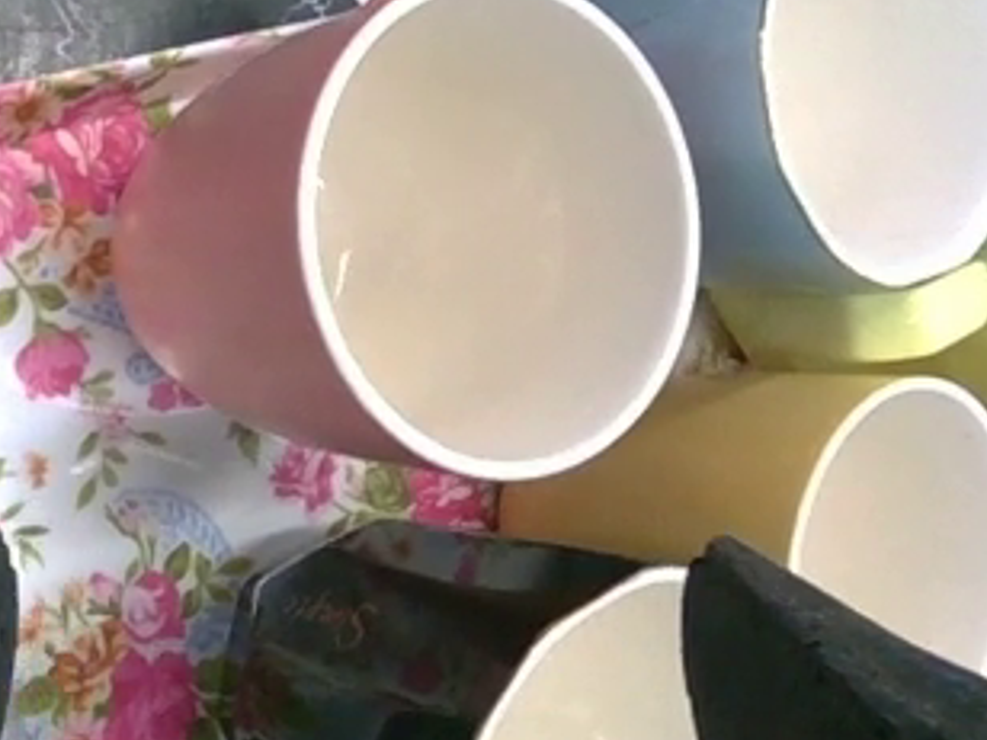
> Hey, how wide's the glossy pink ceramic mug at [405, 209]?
9.4 centimetres
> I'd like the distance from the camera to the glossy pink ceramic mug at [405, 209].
27.2 centimetres
